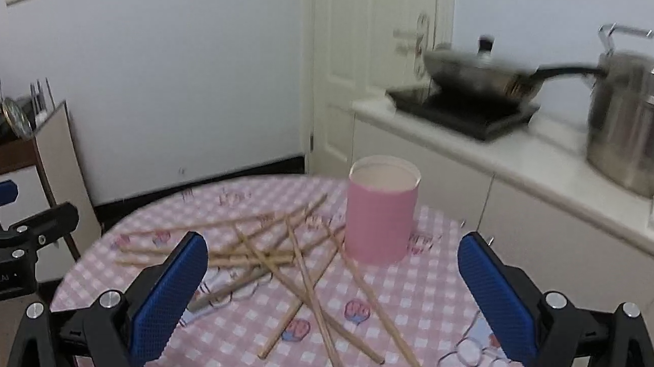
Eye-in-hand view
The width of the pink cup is 7.5 cm.
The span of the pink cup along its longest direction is 13.2 cm.
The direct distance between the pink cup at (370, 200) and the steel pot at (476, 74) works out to 42.8 cm.
